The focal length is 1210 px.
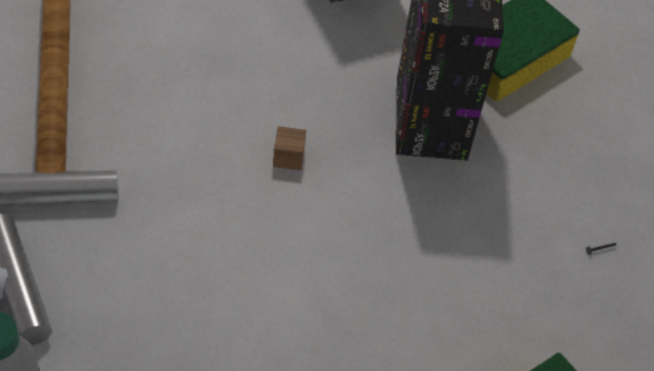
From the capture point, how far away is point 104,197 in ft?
3.282

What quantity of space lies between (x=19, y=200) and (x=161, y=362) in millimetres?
187

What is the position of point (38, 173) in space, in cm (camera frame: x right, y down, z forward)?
(-23.7, -1.0, 99.8)

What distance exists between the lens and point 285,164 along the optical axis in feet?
3.438

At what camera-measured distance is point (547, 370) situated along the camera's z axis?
2.998 ft

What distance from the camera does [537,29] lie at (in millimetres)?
1127

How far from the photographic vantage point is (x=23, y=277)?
3.069 ft

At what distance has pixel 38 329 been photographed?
0.915 m

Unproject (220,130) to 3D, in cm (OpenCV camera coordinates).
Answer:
(-9.4, -4.9, 107.3)

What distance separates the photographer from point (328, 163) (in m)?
1.060

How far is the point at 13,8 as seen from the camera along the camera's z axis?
3.744 ft

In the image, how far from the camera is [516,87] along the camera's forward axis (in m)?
1.123

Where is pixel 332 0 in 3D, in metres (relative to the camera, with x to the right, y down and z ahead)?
(0.006, -0.179, 1.176)

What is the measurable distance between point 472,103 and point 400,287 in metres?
0.166
